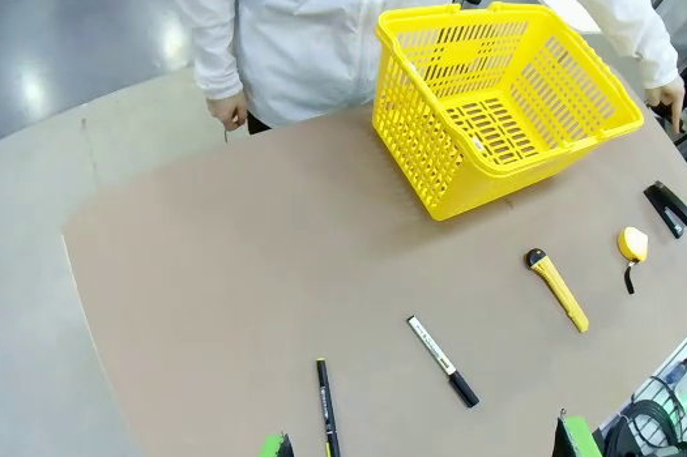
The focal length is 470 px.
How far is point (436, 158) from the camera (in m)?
0.55
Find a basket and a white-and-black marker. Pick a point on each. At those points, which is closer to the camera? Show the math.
Basket: pixel (496, 97), depth ≈ 77.9 cm
White-and-black marker: pixel (456, 379), depth ≈ 57.6 cm
Compare the depths: 57.6 < 77.9
Closer to the camera: white-and-black marker
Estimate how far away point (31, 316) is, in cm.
118.7
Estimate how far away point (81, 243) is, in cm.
50.3
